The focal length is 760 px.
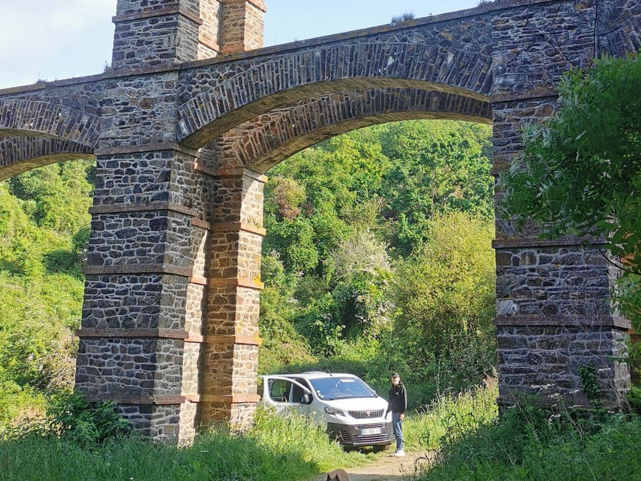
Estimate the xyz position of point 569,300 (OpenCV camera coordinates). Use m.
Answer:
(2.91, 0.70, 8.93)

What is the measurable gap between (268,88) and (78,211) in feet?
69.8

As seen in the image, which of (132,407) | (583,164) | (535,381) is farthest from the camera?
(132,407)

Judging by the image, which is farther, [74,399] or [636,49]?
[74,399]

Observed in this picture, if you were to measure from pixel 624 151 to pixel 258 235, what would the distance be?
9.88 metres

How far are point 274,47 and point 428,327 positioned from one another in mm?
11897

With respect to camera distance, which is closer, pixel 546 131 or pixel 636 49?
pixel 546 131

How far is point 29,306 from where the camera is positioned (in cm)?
2296

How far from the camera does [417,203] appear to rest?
1229 inches

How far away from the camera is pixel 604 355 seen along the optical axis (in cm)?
863

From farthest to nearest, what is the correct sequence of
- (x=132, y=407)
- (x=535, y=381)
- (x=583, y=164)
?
(x=132, y=407), (x=535, y=381), (x=583, y=164)

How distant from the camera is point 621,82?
162 inches

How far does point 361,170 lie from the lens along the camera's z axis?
31832mm

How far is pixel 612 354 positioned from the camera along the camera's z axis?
8628 millimetres

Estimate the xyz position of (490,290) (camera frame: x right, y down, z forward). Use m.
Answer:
(4.56, 1.35, 20.49)

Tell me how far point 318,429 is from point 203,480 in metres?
4.58

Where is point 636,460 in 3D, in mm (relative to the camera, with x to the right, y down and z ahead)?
(2139, 1489, 5164)

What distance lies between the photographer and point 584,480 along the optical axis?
5423 mm

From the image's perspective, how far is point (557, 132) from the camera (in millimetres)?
4418

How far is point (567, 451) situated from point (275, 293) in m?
20.3

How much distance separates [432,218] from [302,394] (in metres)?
16.4

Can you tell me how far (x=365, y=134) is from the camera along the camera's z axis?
39283mm

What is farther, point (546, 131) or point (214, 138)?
point (214, 138)
